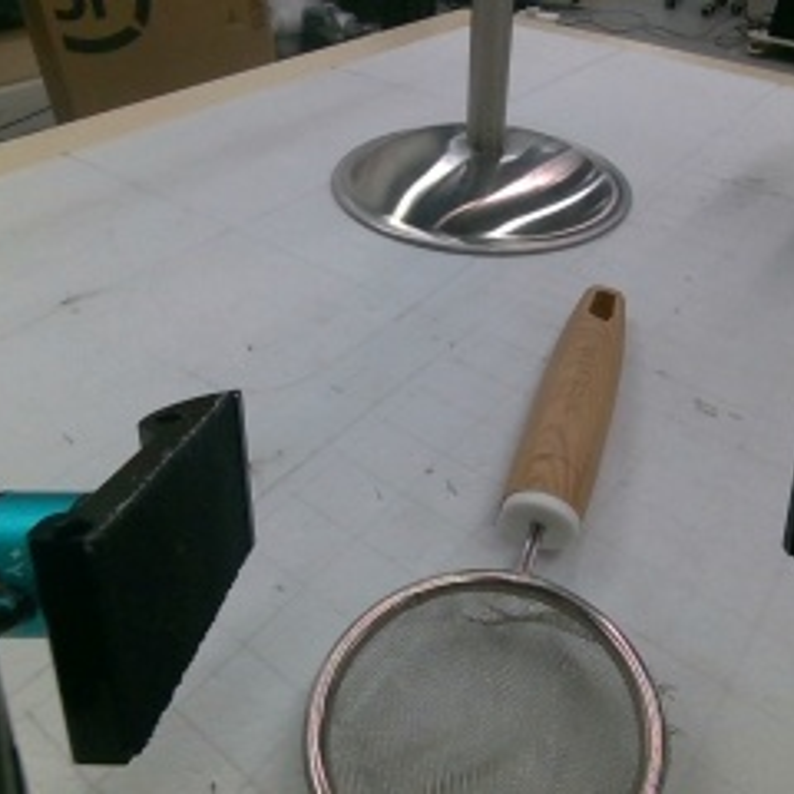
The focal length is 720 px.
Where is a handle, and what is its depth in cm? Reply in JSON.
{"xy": [573, 405], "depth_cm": 20.8}
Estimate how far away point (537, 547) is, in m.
0.181
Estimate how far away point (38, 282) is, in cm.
27.8
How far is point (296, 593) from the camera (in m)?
0.177
